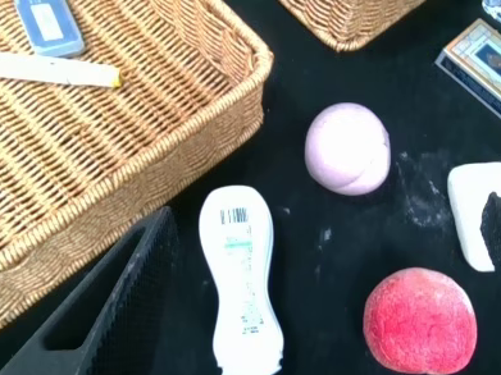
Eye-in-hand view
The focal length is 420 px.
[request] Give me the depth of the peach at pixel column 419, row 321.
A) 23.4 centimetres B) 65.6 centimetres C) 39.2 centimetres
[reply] A
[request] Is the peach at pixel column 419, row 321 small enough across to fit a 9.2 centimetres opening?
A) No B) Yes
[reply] B
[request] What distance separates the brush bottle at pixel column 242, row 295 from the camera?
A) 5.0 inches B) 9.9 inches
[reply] B
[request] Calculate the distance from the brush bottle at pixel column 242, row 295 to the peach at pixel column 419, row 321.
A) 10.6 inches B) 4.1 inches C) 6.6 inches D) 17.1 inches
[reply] B
